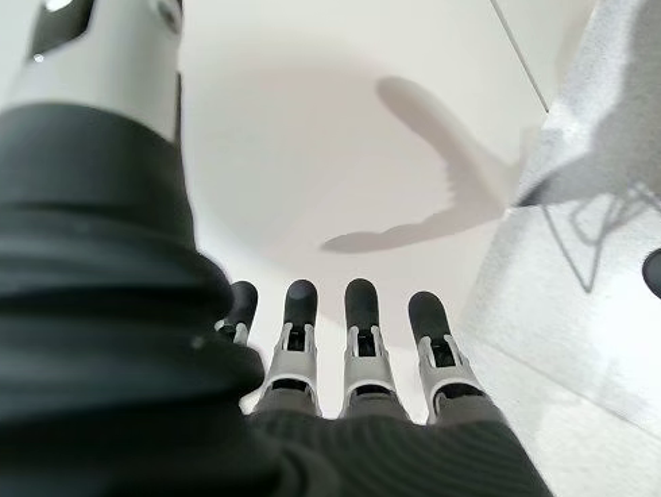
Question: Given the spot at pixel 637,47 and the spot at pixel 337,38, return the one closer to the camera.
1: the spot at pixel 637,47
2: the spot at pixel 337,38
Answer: 2

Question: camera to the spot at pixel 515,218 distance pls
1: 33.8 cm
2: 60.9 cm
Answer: 2

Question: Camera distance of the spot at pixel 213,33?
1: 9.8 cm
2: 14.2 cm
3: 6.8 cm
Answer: 2

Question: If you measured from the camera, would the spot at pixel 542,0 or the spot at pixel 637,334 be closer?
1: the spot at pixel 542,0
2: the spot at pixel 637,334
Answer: 1

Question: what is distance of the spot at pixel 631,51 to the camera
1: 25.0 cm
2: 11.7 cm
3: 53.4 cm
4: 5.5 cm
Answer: 3

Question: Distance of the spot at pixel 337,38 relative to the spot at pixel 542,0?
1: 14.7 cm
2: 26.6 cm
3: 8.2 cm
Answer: 2

